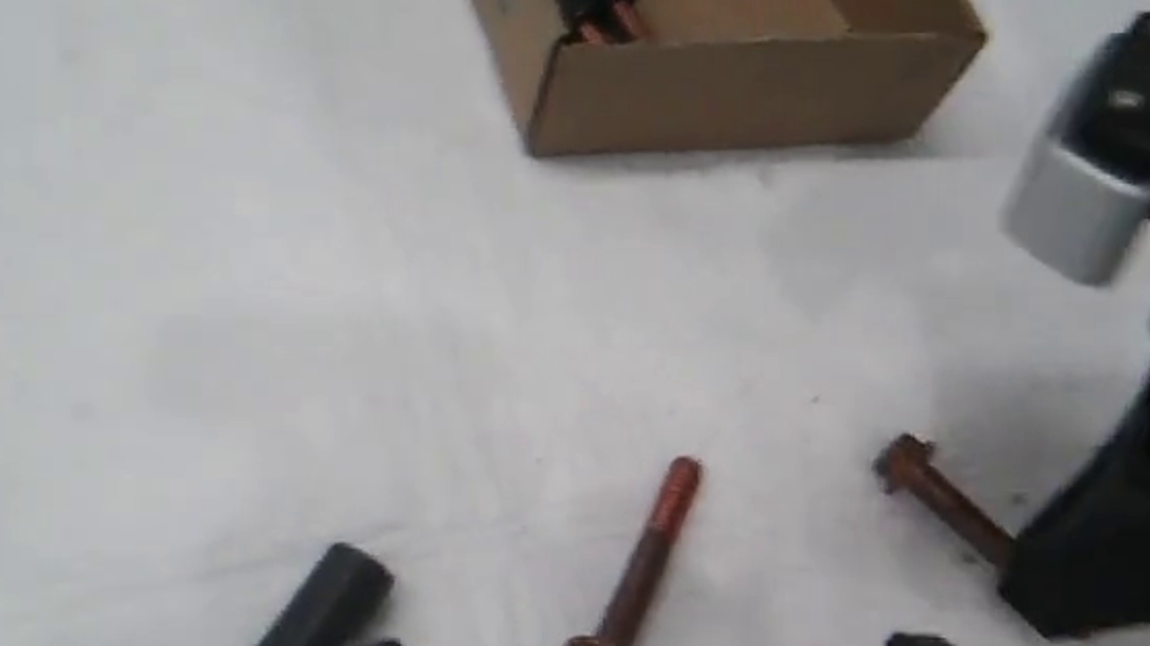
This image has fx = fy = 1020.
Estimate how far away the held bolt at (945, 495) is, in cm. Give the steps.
Real span ≈ 4.6 cm
Edges: (884, 451), (1013, 543)
Span in the image = √((1013 − 884)² + (543 − 451)²) = 158 px
Depth = focal length × real span / span in the image = 1020 × 4.6 / 158 = 29.7 cm
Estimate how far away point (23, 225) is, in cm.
26.1
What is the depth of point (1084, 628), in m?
0.290
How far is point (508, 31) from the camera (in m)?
0.307
